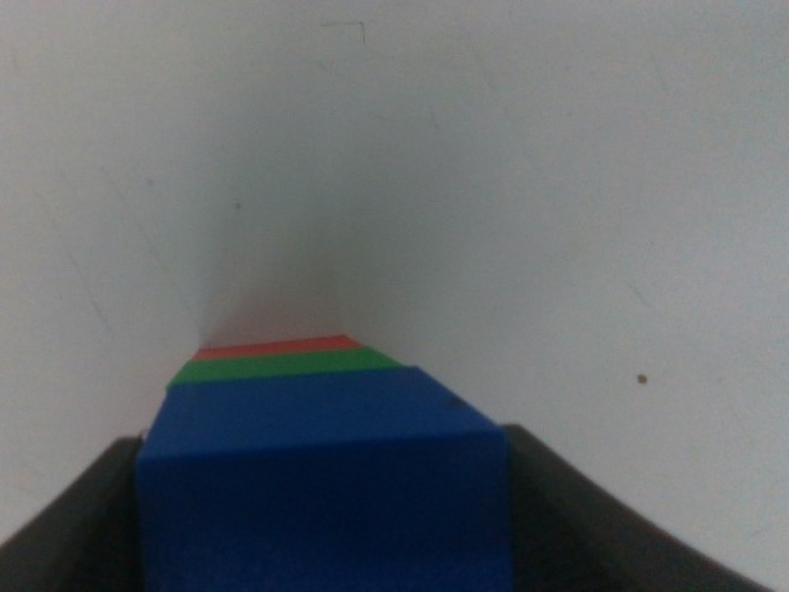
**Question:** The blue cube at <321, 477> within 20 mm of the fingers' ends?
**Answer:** yes

